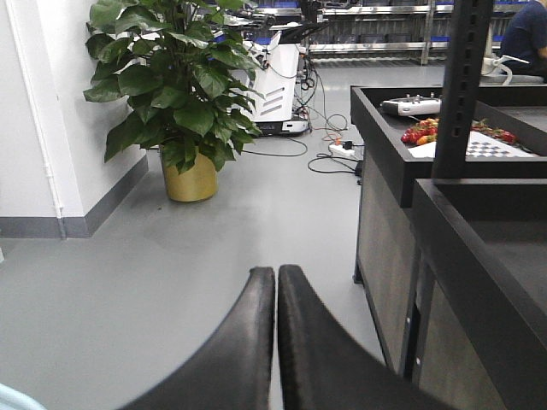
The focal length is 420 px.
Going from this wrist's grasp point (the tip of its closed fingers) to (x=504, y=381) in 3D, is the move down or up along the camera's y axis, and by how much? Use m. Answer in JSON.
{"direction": "down", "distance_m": 0.171}

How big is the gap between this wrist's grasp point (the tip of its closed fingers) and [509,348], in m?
0.420

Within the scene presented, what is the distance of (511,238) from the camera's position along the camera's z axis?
0.693m

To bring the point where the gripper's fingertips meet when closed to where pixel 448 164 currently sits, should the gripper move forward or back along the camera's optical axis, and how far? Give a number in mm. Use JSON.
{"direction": "forward", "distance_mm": 623}

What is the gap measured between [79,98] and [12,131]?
0.310 meters

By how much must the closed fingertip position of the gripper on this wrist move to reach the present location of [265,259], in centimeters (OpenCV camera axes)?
(-3.0, 26.7, 169.7)

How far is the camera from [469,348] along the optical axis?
63.9 centimetres

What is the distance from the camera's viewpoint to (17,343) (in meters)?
1.385

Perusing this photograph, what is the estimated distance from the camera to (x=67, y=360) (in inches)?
51.91

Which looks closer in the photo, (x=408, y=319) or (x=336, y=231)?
(x=408, y=319)

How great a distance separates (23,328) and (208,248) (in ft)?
2.482

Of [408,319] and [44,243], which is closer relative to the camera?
[408,319]

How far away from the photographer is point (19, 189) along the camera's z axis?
1.953 meters

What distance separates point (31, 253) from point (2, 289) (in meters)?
0.270

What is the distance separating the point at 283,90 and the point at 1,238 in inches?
86.00

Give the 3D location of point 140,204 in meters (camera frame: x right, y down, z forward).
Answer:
(-0.739, 0.077, 2.367)

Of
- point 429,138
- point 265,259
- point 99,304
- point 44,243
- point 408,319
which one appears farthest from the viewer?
point 44,243

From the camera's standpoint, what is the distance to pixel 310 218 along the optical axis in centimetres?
217.3

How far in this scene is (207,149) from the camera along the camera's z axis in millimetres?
2160

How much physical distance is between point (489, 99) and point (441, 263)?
39.20 inches

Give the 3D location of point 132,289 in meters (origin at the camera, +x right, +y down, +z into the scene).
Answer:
(-0.541, 0.386, 1.641)

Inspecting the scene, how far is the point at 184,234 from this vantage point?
203.9 centimetres

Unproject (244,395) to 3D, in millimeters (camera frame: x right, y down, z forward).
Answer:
(-4, 29, 60)

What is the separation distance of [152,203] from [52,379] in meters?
1.228

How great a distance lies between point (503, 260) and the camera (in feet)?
2.081

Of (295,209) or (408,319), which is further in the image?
(295,209)

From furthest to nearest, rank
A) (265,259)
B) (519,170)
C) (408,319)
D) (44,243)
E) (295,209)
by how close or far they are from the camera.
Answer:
(295,209), (44,243), (265,259), (408,319), (519,170)
